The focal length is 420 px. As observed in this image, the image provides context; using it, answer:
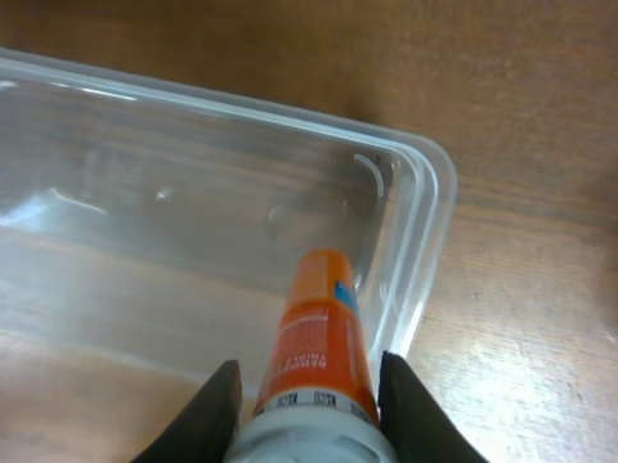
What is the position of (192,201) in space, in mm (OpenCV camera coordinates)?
(-80, -21, 283)

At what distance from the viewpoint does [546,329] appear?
278mm

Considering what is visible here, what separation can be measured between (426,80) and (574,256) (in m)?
0.14

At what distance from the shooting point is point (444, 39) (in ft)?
0.81

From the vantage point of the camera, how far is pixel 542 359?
28.3cm

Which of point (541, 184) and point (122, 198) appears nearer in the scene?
point (541, 184)

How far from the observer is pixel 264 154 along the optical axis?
271mm

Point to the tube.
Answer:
(317,327)

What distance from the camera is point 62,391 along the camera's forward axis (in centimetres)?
33.1

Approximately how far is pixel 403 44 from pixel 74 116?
0.726 feet

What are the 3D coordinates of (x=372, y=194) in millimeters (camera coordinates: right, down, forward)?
(41, -24, 270)

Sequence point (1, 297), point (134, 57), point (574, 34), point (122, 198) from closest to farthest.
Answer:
point (574, 34), point (134, 57), point (122, 198), point (1, 297)

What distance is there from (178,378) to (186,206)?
0.443ft

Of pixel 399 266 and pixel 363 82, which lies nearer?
pixel 363 82

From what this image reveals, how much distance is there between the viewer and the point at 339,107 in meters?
0.26

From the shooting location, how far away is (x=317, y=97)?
0.26 metres

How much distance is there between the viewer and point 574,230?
262 mm

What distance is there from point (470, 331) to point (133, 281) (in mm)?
240
